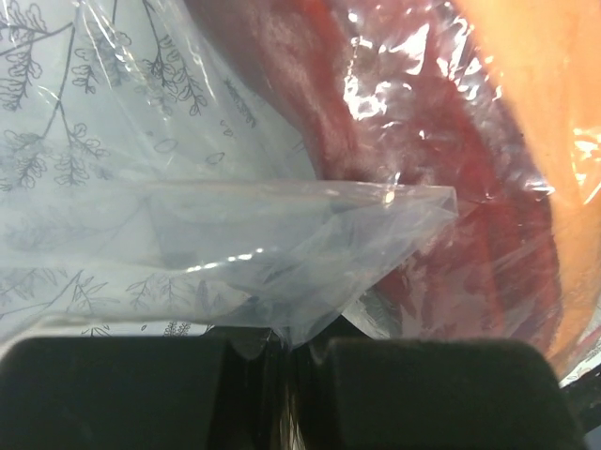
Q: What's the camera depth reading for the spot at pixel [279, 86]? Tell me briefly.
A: Depth: 4.4 in.
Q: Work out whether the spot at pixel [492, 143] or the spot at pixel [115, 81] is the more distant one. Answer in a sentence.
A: The spot at pixel [492, 143] is deeper.
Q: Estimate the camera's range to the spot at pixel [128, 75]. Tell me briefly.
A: Roughly 4.0 in from the viewpoint.
